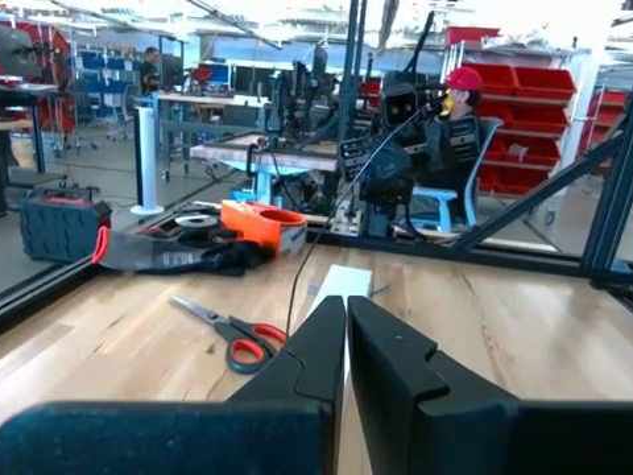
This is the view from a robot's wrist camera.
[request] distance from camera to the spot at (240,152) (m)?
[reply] 2.20
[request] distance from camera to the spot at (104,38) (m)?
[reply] 4.34
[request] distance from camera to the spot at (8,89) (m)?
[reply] 3.48
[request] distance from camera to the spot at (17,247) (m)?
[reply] 3.03
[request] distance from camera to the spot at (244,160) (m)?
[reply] 2.20
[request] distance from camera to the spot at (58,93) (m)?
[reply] 3.62
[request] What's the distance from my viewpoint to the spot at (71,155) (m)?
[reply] 4.59
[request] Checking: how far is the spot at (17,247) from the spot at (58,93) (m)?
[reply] 1.44
